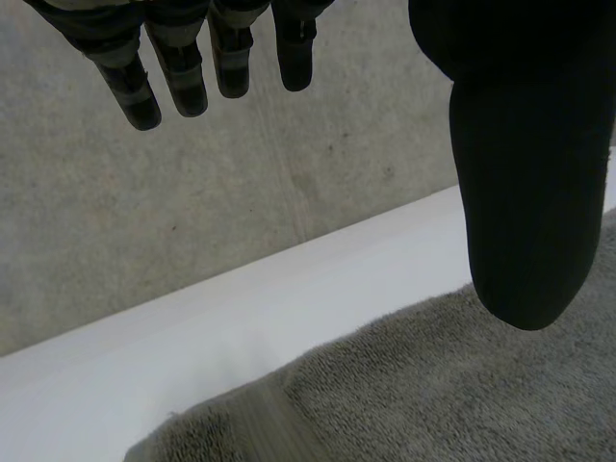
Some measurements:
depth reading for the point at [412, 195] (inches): 31
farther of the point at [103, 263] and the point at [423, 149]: point at [423, 149]
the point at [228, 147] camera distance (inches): 25
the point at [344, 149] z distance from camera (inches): 28
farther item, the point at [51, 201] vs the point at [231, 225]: point at [231, 225]
